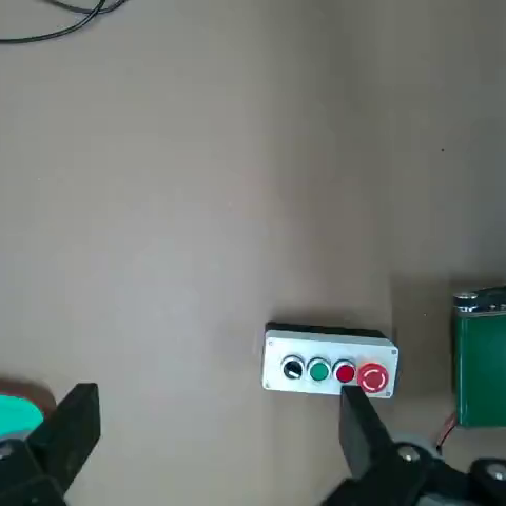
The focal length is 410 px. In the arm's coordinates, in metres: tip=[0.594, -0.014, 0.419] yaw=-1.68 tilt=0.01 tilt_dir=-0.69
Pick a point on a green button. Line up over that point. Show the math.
Green button: pixel (318, 371)
Going straight down, the gripper lands at: (241, 260)
Offset right in the picture ≈ 0.098 m
Offset up in the picture ≈ -0.133 m
Picture right, in the arm's axes = (cos(yaw), sin(yaw)) = (cos(-1.68), sin(-1.68)) = (-0.109, -0.994)
Picture up, in the arm's axes = (-sin(yaw), cos(yaw)) = (0.994, -0.109)
Move = offset right × picture right + offset up × picture up = 0.098 × (-0.109, -0.994) + (-0.133) × (0.994, -0.109) = (-0.143, -0.083) m
Goal = tip + move = (0.594, -0.014) + (-0.143, -0.083) = (0.451, -0.097) m
Length of the move = √((-0.143)² + (-0.083)²) = 0.165 m
Lined up already (within 0.02 m)? 0.165 ≥ 0.02, so no
